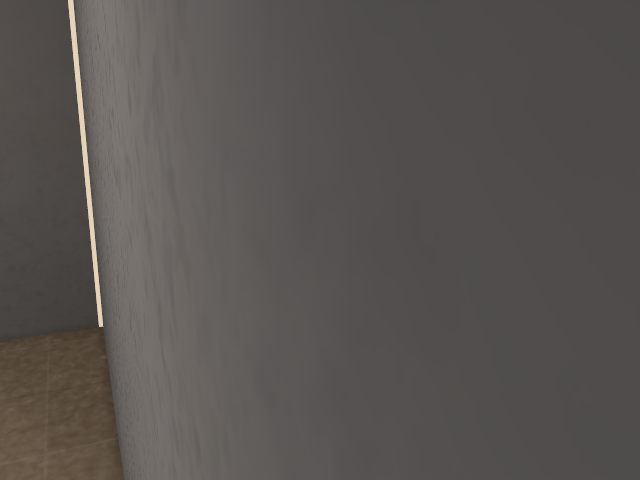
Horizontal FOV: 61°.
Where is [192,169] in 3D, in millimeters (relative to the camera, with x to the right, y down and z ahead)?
(-72, -40, 306)

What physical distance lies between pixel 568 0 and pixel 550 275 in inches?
1.46

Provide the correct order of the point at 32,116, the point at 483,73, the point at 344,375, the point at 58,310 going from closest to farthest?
the point at 483,73 → the point at 344,375 → the point at 32,116 → the point at 58,310

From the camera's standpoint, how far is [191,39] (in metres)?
0.278

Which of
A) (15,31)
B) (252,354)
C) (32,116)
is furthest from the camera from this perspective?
(32,116)

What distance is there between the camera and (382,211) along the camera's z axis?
11.9 centimetres

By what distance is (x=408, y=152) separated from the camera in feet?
0.353

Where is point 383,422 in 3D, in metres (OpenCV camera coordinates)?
(0.015, 0.043, 0.127)

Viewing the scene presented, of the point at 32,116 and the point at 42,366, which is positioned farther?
the point at 42,366

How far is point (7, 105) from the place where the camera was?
2.404 metres

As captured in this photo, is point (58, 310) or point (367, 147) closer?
point (367, 147)

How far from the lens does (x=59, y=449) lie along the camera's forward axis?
2160 millimetres

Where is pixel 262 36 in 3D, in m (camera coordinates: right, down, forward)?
(-0.019, -0.067, 0.179)

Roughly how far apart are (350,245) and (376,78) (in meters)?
0.041

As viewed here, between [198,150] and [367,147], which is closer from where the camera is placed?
[367,147]

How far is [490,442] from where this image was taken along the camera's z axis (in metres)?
0.093

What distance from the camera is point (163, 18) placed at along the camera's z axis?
1.137ft

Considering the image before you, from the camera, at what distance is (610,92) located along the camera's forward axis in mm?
66

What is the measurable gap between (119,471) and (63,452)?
259mm

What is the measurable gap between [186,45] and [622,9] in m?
0.262

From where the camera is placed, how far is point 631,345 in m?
0.067

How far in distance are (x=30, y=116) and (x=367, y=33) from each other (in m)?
2.736
